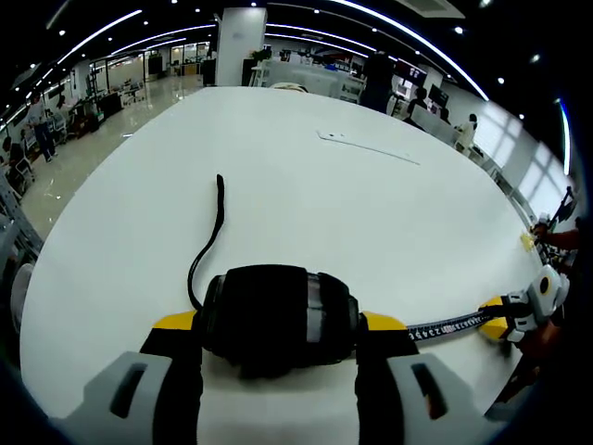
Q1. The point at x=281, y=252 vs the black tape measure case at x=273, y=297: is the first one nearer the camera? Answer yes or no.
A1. no

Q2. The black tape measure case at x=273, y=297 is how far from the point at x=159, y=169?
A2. ~27.8 centimeters

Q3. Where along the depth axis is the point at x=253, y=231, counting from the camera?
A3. ~19.5 centimeters

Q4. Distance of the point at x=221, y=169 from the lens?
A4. ~25.7 centimeters

